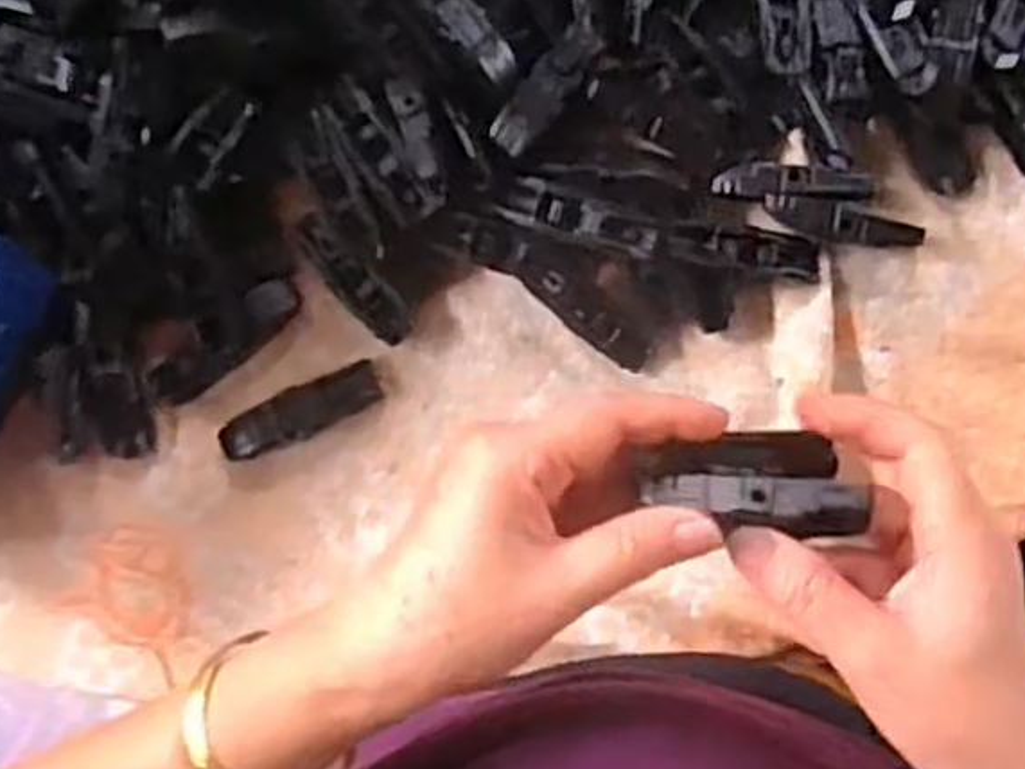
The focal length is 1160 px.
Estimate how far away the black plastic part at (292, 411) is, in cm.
51.3
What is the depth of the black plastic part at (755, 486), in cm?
36.8
